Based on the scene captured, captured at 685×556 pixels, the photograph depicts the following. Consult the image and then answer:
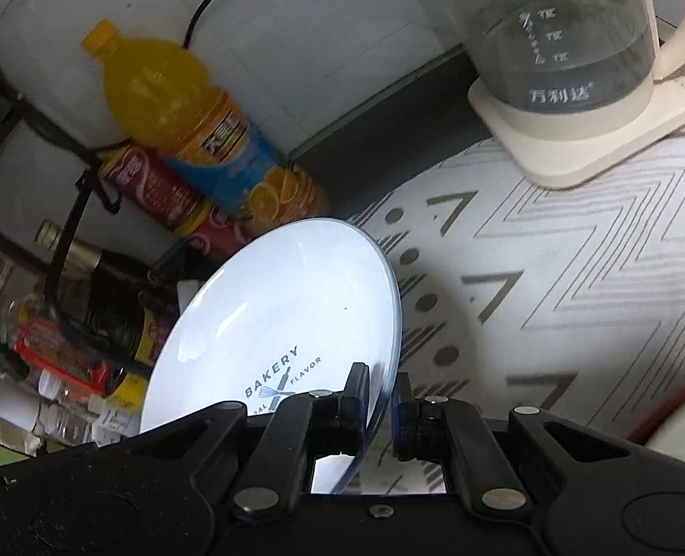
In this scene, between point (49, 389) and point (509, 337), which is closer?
point (509, 337)

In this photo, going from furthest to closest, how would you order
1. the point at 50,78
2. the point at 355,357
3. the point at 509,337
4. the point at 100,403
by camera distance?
the point at 100,403 → the point at 50,78 → the point at 509,337 → the point at 355,357

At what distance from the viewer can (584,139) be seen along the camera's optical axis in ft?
0.867

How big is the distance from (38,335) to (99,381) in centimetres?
7.3

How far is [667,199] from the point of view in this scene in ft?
0.745

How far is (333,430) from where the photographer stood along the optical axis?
0.326 ft

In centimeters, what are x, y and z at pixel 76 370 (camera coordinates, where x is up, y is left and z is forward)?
(-8.2, 24.2, 31.7)

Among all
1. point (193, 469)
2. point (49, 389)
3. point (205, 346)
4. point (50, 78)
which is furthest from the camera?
point (49, 389)

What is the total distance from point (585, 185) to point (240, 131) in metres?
0.282

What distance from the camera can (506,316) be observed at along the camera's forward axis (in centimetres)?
26.9

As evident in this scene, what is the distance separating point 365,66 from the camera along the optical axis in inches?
15.34

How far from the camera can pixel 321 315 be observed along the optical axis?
0.634 feet

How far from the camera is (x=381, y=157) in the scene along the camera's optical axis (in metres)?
0.414

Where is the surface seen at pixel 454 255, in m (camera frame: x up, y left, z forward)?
(0.018, -0.086, 0.316)

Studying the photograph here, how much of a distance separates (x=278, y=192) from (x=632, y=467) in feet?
1.172

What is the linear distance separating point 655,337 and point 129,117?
0.409 metres

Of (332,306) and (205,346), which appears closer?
(332,306)

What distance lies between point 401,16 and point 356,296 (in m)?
0.319

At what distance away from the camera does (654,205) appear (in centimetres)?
23.2

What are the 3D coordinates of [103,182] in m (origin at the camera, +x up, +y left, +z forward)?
(0.094, 0.240, 0.365)

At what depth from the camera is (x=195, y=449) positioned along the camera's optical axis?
7.2 cm

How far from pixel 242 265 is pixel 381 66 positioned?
281 mm

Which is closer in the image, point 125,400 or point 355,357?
point 355,357
